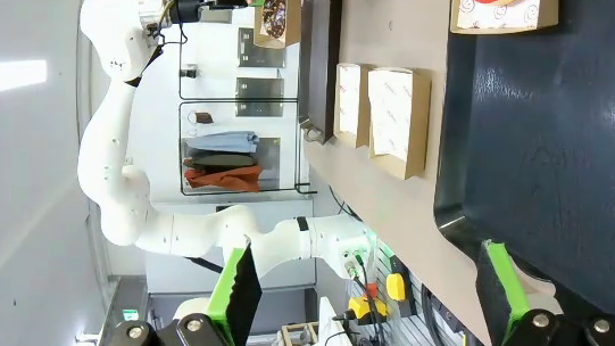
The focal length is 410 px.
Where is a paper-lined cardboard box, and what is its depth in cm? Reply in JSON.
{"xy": [398, 91], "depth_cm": 57.4}
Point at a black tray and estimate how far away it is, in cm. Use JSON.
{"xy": [573, 118], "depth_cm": 30.0}
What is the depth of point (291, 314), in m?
4.62
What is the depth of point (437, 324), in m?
0.77
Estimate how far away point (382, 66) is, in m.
0.66
